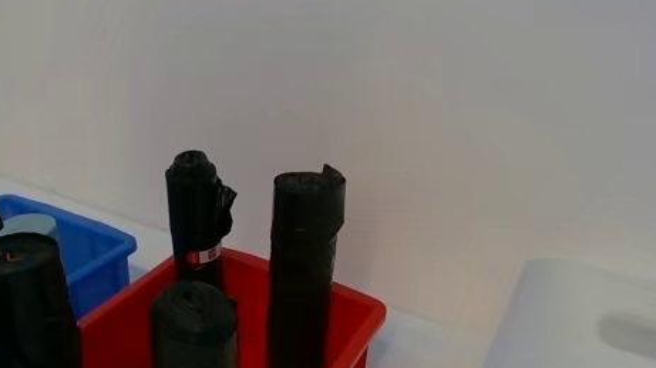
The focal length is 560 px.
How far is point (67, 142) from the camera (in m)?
0.66
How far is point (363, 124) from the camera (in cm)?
45.9
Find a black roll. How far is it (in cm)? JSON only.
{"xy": [309, 201], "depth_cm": 35.7}
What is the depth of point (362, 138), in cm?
46.5
